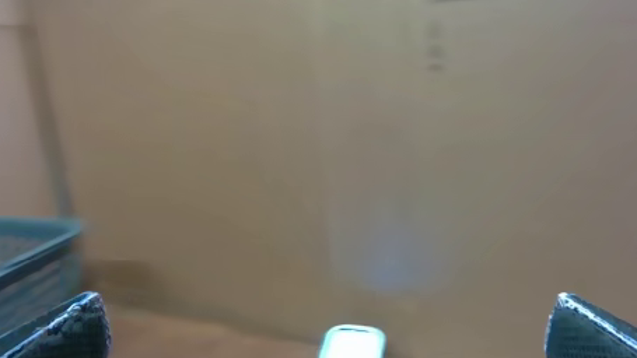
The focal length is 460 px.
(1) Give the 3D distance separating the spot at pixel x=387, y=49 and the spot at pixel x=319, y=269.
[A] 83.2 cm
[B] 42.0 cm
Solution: [B] 42.0 cm
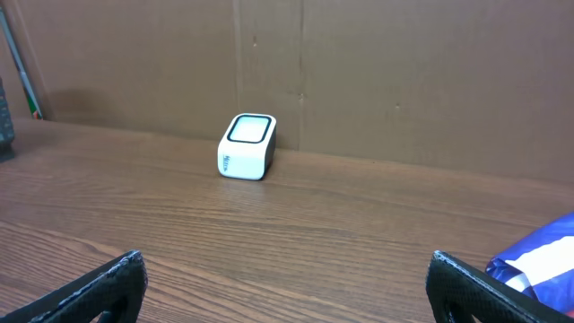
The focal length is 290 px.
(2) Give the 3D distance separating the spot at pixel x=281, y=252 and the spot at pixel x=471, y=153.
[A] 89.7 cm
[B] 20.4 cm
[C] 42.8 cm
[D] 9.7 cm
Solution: [C] 42.8 cm
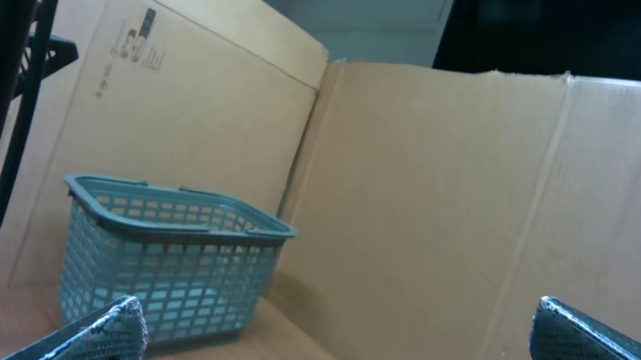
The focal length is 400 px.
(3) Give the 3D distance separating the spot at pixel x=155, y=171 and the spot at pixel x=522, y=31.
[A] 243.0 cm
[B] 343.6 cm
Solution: [A] 243.0 cm
